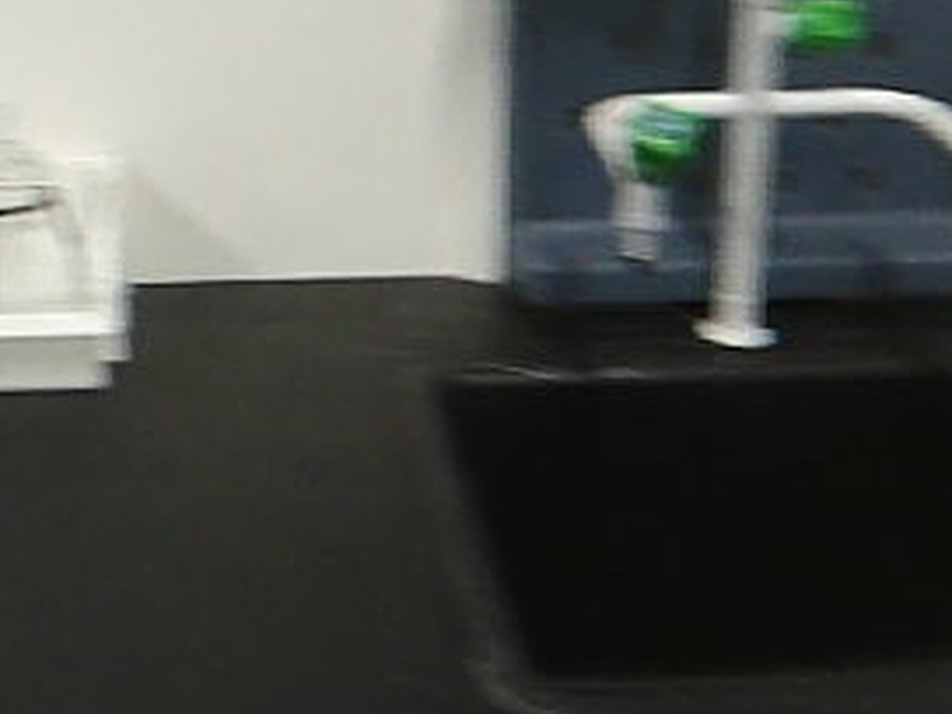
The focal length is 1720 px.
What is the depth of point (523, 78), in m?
1.381
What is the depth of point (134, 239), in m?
1.440
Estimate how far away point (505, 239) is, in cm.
140.3
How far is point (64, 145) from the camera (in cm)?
139.4
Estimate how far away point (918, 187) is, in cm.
115.0
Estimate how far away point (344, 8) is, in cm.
137.8
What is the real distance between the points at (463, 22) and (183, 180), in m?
0.262
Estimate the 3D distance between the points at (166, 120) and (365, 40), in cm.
17.4
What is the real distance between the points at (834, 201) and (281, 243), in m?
0.468
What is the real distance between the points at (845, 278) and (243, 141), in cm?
50.0
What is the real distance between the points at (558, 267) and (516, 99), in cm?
14.4
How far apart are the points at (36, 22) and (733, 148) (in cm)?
57.4
